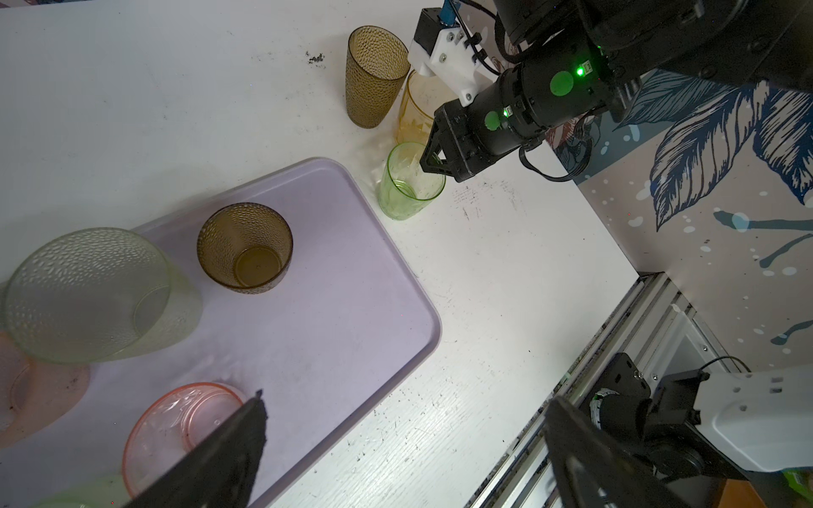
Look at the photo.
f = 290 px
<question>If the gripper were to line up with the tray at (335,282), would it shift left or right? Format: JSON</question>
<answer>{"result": "left"}</answer>
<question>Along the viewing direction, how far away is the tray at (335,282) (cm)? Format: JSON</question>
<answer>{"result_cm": 33.8}</answer>
